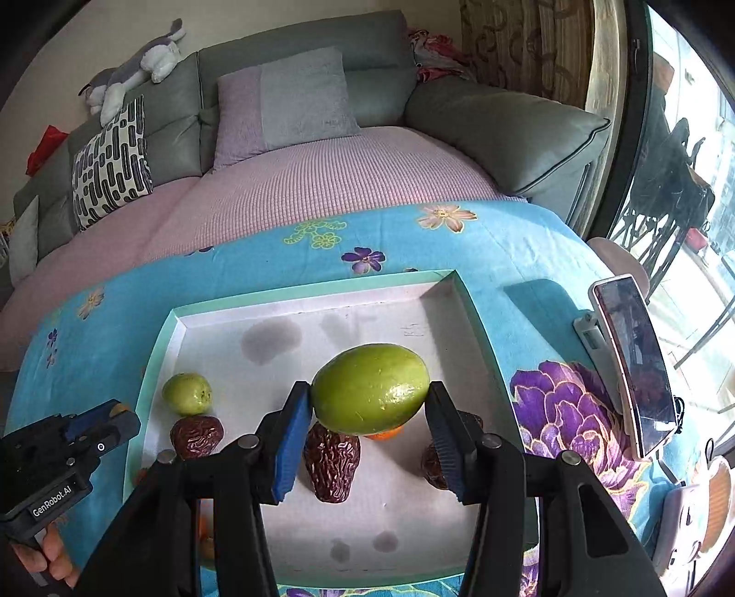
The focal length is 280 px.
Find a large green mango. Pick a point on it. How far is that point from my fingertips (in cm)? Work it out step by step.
Where the fingertips would meet: at (368, 393), depth ≈ 12.9 cm
Large green mango: at (371, 389), depth ≈ 10.3 cm
Ahead = object depth − fingertip depth = 10.3 − 12.9 = -2.6 cm
Right of the fingertips ≈ 0.1 cm
Down from the fingertips ≈ -0.9 cm
Distance = √(ahead² + right² + down²) = √((-2.6)² + 0.1² + (-0.9)²) = 2.8 cm
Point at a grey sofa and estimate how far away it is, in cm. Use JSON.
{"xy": [505, 124], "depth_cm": 40.7}
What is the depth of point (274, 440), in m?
0.077
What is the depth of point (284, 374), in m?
0.226
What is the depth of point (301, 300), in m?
0.258
